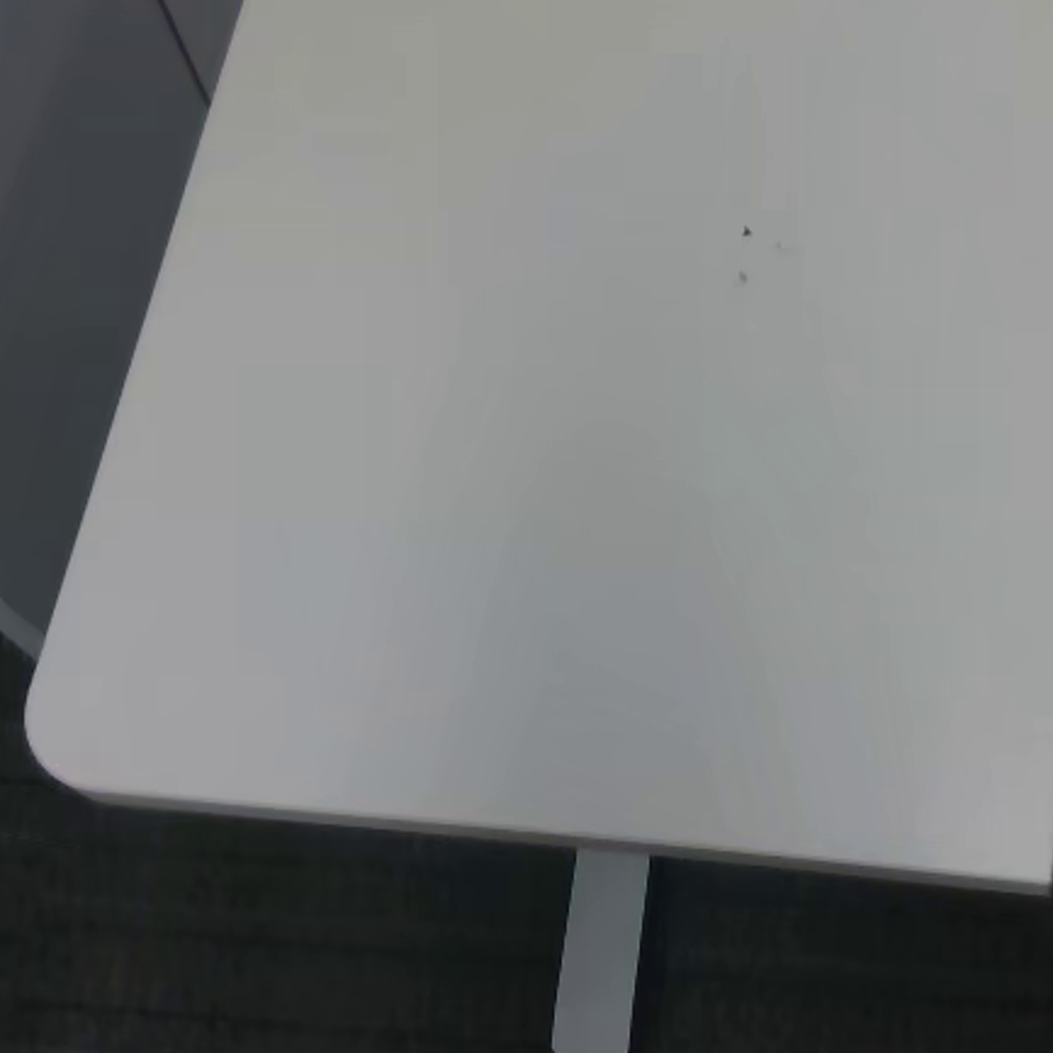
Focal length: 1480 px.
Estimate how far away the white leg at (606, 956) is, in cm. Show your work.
Physical size ≈ 6.5 cm
Edges: (564, 951), (639, 960)
Apparent size = √((639 − 564)² + (960 − 951)²) = 76 px
Depth = focal length × physical size ÷ apparent size = 1480 × 6.5 ÷ 76 = 126.6 cm
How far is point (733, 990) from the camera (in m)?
1.292
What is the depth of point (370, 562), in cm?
51.2
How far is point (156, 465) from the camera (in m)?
0.531
